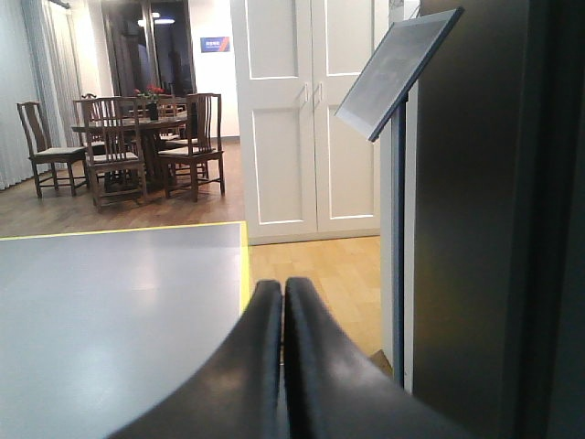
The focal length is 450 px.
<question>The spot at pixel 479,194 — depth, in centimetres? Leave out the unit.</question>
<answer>79.9</answer>
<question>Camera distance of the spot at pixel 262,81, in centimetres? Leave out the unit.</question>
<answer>249.0</answer>
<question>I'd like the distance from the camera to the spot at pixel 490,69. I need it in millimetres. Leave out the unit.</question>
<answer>744</answer>
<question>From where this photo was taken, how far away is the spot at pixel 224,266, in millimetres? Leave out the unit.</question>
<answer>2488</answer>
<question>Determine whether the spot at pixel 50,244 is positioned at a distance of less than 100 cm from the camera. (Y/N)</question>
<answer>N</answer>
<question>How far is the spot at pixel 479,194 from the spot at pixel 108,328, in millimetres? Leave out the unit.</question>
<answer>1735</answer>
